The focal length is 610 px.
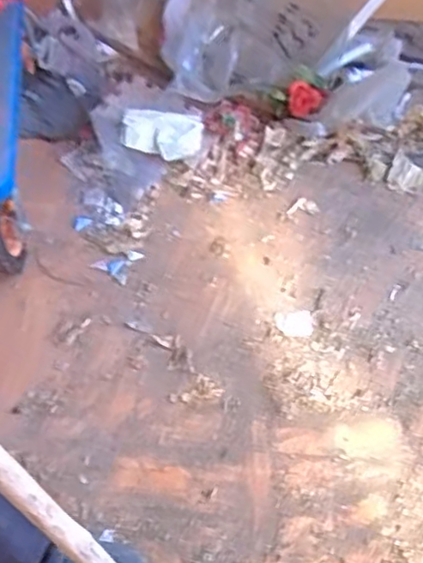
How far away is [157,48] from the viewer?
191.5 cm

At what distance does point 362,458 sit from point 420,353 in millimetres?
286

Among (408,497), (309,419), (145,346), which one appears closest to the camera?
(408,497)

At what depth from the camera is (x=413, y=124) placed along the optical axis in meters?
1.683

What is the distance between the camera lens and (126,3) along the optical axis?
194.6 cm

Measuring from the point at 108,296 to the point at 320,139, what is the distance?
674 mm

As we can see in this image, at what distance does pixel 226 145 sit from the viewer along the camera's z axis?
1688 millimetres

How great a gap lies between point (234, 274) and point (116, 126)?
19.49 inches

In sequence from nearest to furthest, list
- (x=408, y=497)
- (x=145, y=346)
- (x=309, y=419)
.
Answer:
(x=408, y=497) < (x=309, y=419) < (x=145, y=346)

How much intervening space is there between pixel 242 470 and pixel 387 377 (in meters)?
0.368

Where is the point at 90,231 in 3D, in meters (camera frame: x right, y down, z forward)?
(-0.281, -0.103, 1.561)

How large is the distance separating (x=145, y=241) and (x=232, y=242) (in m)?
0.204

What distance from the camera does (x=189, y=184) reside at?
1.637m

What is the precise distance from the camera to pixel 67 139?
5.645ft

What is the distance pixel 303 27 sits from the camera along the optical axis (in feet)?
5.813

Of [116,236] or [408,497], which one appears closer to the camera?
[408,497]

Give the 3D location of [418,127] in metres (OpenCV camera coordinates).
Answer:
(0.536, -0.380, 1.679)

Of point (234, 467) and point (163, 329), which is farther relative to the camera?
point (163, 329)

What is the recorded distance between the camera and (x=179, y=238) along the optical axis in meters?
1.520

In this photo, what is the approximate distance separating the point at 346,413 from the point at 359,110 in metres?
0.799

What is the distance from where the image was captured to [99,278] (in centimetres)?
146.8

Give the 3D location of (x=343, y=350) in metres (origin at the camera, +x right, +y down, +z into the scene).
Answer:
(0.284, 0.149, 1.302)

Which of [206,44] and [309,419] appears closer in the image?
[309,419]
